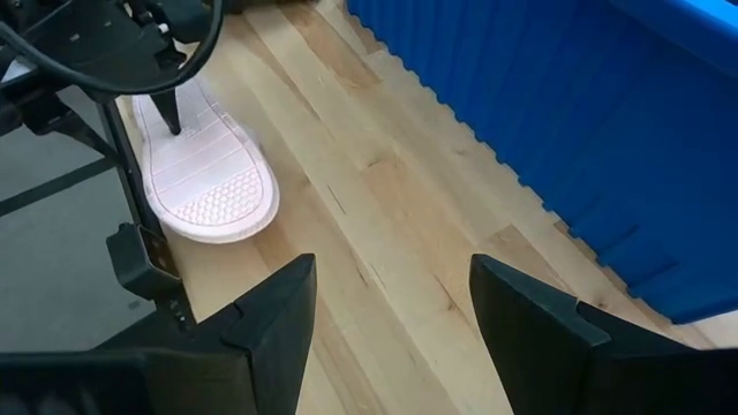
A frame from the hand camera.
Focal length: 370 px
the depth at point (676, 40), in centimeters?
17.4 centimeters.
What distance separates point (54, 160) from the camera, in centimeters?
142.7 centimeters.
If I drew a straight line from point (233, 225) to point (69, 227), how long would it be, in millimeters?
1370 millimeters.
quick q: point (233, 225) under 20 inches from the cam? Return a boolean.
True
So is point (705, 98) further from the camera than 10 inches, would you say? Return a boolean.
False
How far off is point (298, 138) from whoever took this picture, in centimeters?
39.3 centimeters.
